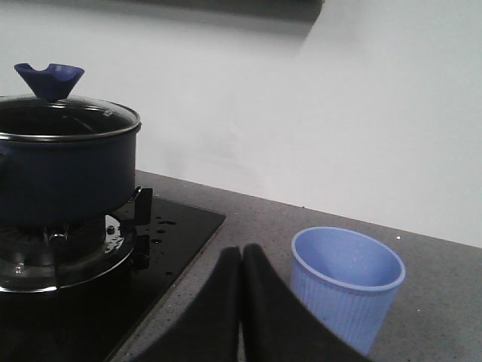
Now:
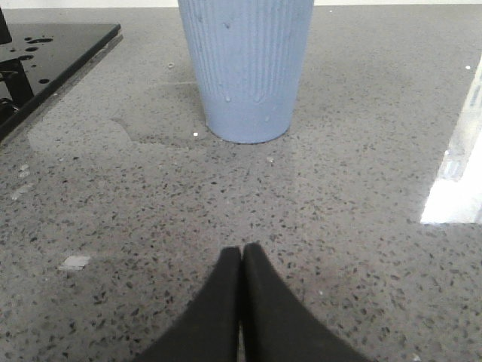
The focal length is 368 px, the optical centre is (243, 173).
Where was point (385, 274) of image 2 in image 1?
out of view
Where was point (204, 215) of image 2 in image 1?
out of view
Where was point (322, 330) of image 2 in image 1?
on the gripper
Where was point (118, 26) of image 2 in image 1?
[224, 216]
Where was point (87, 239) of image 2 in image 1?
out of view
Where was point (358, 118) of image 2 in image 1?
out of view
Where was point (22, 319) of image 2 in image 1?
out of view
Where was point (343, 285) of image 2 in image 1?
out of view
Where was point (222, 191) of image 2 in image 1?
out of view
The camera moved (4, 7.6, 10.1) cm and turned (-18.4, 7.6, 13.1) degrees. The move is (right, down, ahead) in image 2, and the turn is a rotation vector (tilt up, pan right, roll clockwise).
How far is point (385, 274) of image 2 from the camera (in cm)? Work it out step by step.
Match in image 1: out of view, so can't triangulate
Depth ≈ 15.2 cm
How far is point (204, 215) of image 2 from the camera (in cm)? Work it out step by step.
Match in image 1: out of view, so can't triangulate
Depth ≈ 18.2 cm
